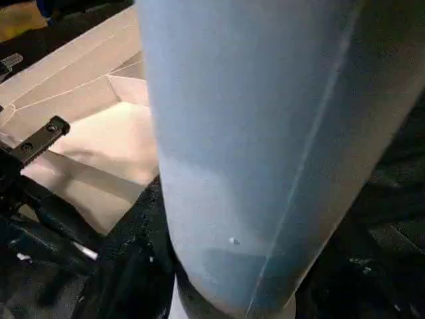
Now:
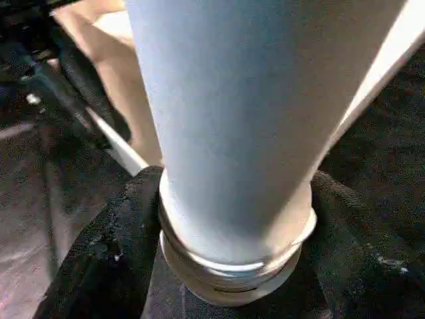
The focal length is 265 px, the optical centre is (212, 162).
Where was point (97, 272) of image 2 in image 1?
on the gripper
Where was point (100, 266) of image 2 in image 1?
on the gripper
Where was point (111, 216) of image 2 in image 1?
on the gripper
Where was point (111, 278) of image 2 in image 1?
on the gripper
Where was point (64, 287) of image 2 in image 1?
on the gripper
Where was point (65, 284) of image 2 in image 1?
on the gripper
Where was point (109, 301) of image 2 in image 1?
on the gripper
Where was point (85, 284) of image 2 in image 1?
on the gripper
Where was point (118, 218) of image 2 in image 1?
on the gripper
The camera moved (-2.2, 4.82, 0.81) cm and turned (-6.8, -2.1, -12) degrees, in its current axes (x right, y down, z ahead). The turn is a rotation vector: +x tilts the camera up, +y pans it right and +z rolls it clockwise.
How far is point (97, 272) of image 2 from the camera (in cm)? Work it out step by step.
Match in image 1: it moves with the camera, so can't triangulate
Estimated depth ~ 6.2 cm
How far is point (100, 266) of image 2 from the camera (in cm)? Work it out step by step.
Match in image 1: it moves with the camera, so can't triangulate
Estimated depth ~ 6.3 cm
